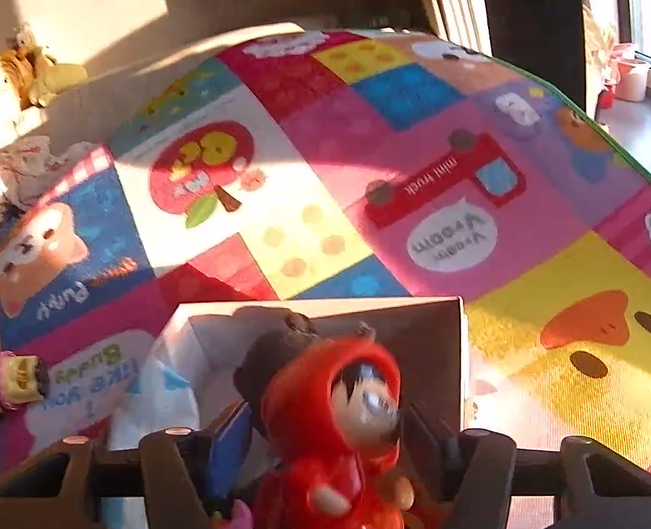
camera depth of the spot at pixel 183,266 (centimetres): 45.7
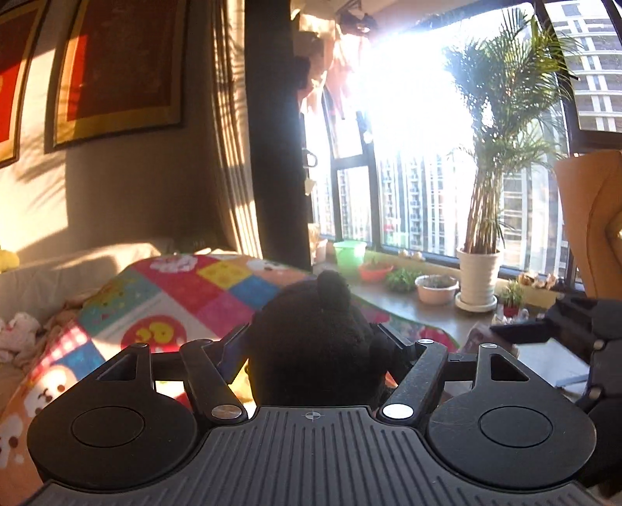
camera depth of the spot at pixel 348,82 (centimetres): 217.8
